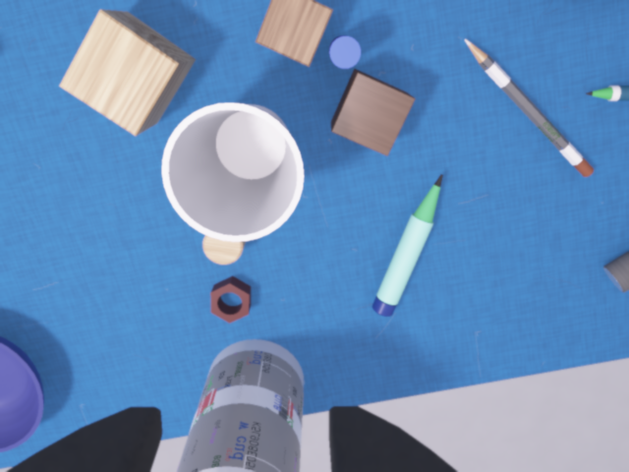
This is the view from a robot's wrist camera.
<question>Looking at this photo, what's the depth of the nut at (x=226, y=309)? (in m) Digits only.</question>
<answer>0.400</answer>
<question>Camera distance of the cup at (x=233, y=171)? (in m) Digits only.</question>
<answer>0.370</answer>
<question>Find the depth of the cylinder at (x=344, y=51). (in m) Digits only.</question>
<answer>0.310</answer>
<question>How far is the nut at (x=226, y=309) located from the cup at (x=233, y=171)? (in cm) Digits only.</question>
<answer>9.6</answer>
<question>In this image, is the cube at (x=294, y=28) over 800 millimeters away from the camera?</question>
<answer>no</answer>
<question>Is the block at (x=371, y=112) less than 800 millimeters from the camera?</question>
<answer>yes</answer>
